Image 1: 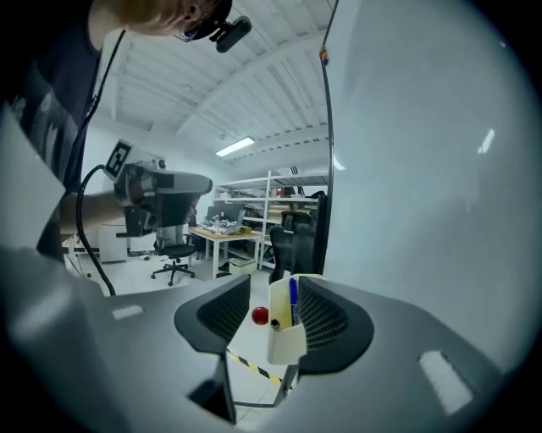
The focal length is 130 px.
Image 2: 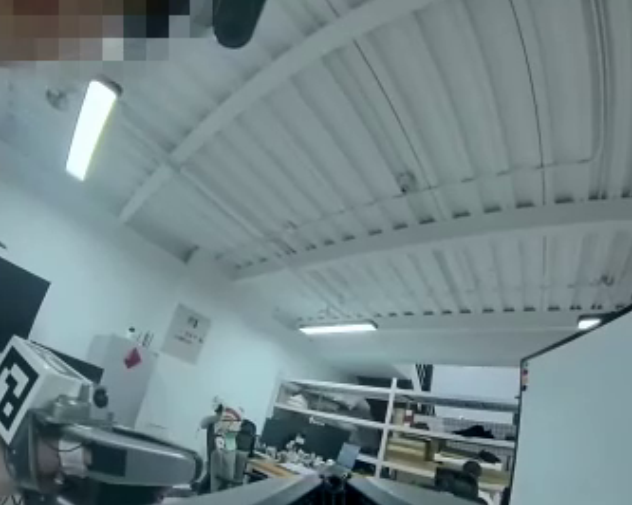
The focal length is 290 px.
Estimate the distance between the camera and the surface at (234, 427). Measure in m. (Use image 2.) 2.20m.
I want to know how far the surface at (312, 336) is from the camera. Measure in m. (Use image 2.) 4.56m.
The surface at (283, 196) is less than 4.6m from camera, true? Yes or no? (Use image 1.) Yes.
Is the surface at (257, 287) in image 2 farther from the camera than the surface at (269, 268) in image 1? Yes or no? Yes.
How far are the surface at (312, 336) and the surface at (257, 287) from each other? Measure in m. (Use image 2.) 1.33m.
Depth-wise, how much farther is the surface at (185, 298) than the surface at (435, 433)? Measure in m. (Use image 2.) 0.85m.
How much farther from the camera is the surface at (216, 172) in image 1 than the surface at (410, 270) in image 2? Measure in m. 0.61m.
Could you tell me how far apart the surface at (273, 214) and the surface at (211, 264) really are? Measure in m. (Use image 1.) 1.58m.
